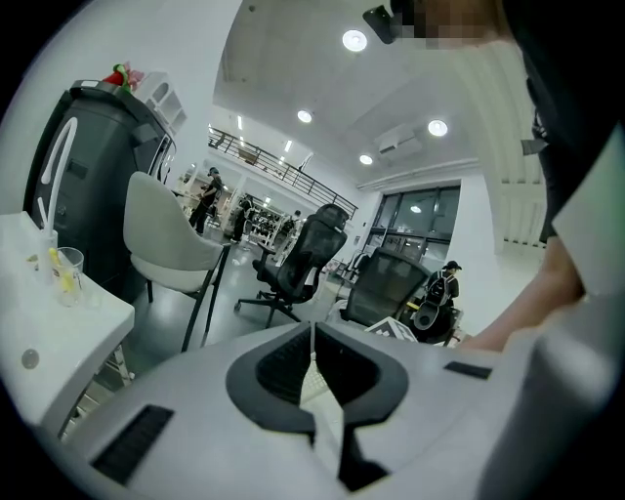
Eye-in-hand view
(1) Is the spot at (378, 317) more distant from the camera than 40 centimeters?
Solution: yes
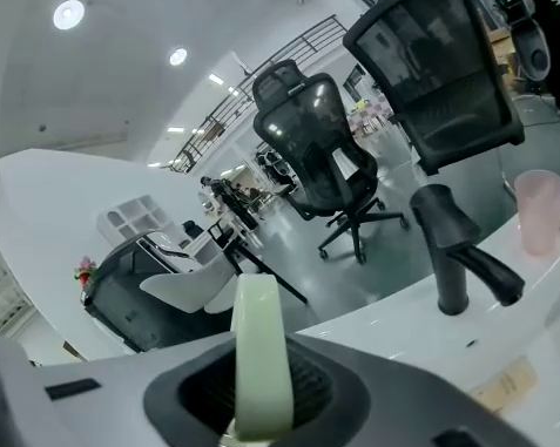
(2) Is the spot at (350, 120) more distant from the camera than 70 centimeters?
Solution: yes
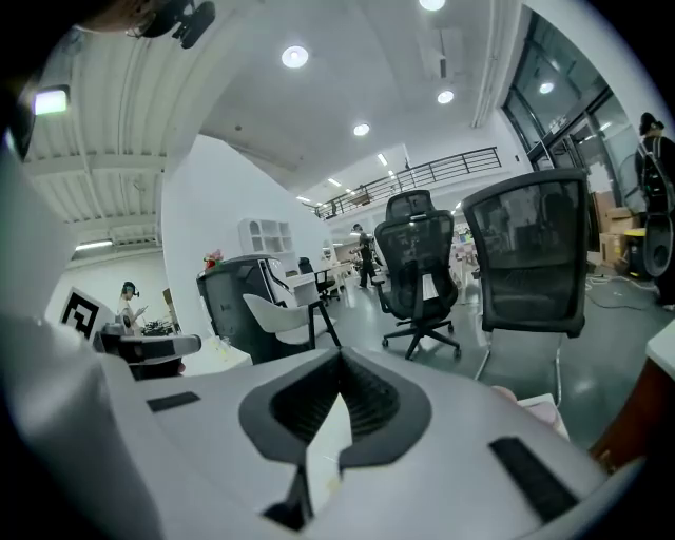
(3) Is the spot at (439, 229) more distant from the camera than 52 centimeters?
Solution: yes
